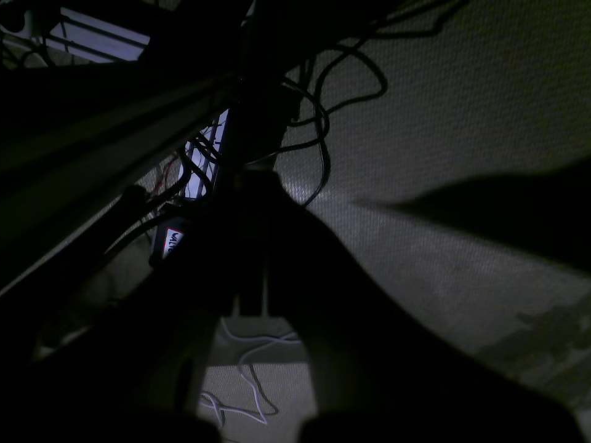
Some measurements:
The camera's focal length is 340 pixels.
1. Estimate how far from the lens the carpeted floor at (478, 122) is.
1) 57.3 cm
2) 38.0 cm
1
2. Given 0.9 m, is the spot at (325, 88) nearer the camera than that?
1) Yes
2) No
1
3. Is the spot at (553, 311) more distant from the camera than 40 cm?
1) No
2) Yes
2
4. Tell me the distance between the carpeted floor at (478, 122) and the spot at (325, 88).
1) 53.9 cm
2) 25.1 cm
2
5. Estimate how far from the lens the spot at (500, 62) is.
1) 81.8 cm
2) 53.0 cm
2
